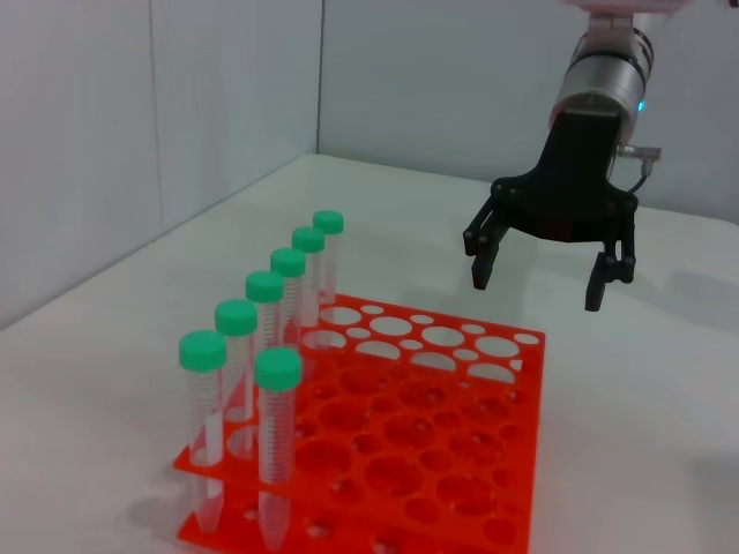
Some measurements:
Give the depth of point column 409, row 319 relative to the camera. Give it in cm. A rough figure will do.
Maybe 49 centimetres.

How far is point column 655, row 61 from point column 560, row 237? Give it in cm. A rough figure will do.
The distance is about 48 centimetres.

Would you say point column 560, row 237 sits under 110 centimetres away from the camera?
Yes

